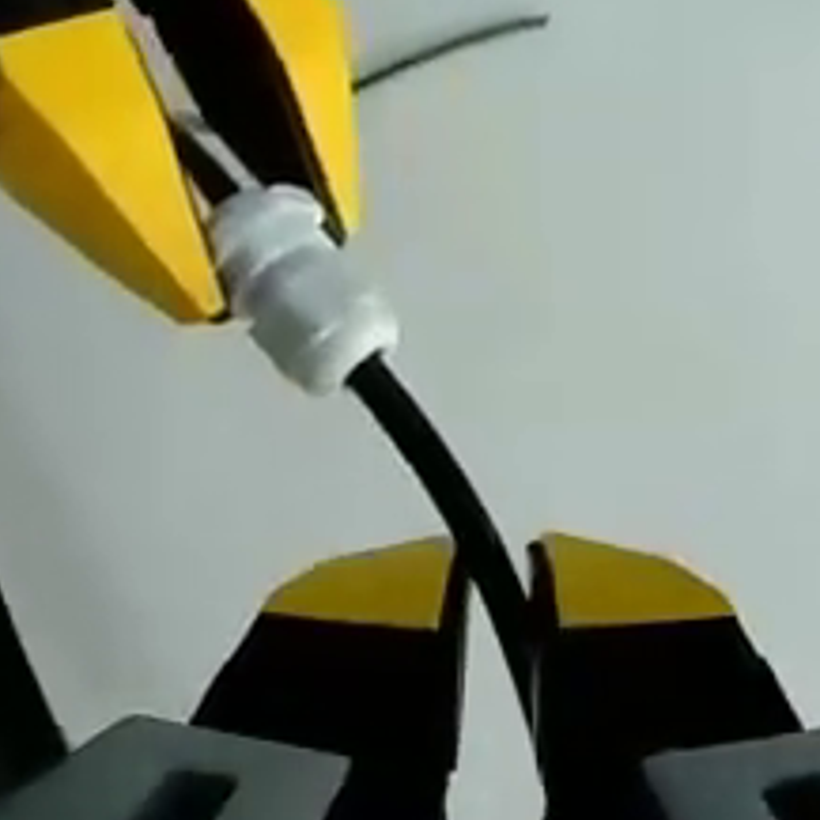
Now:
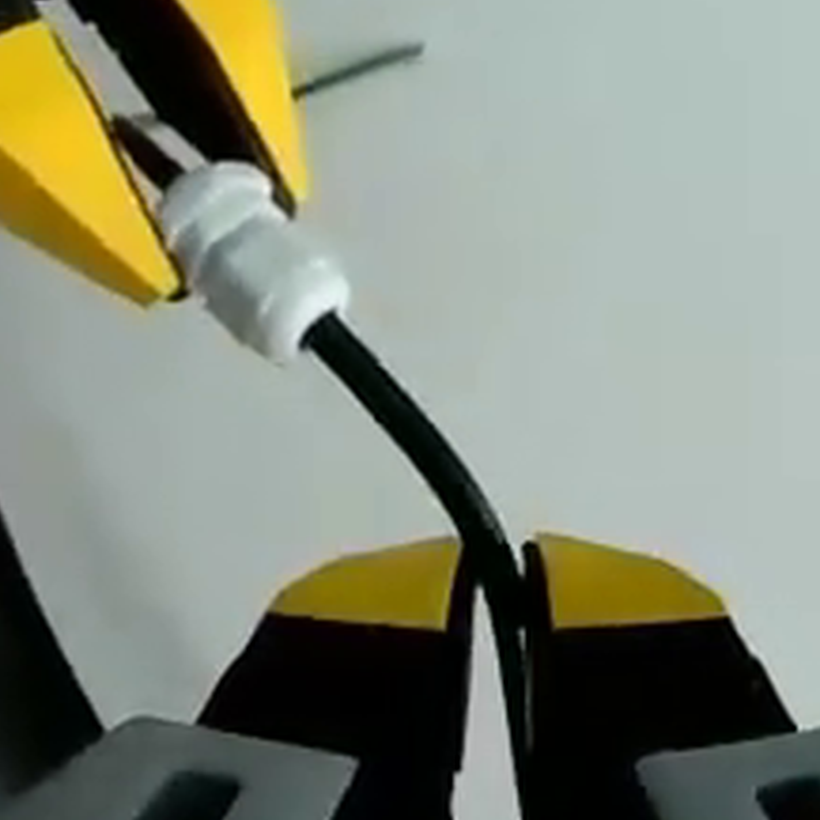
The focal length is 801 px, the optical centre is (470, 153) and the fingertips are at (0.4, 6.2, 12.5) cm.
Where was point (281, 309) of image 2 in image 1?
[332, 346]
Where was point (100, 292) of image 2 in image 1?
[131, 298]
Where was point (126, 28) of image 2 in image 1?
[192, 29]
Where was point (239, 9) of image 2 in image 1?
[313, 29]
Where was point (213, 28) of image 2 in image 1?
[286, 45]
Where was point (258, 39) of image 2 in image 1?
[328, 63]
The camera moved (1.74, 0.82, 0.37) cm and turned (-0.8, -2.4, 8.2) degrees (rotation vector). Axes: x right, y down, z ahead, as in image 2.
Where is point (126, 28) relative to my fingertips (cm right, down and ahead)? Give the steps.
Same point in image 1: (192, 29)
Lens distortion: too large to triangulate
Depth: about 13.9 cm
Right of the camera: about -6.4 cm
Down from the camera: about -2.4 cm
From the fingertips = (right, down, depth) - fingertips = (-6.4, -2.4, 13.9) - (0.4, 6.2, 12.5) = (-6.8, -8.6, 1.4) cm
Between the fingers? no
